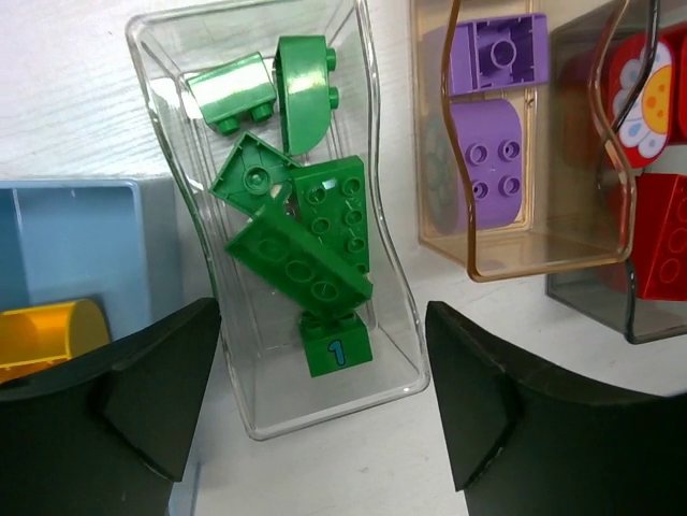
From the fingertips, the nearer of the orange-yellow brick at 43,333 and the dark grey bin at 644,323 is the orange-yellow brick.
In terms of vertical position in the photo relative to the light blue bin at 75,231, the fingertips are further down.
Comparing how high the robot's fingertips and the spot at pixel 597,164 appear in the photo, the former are lower.
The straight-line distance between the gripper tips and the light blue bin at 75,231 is 12.9 cm.
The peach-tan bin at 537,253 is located 11.9 cm from the end effector's fingertips.
